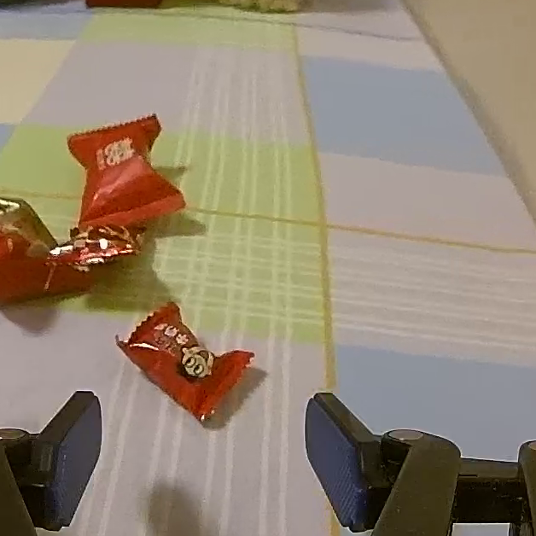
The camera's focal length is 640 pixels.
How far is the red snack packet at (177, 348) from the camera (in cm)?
22.1
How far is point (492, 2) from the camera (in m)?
0.380
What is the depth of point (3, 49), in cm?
46.4
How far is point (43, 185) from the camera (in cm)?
31.4
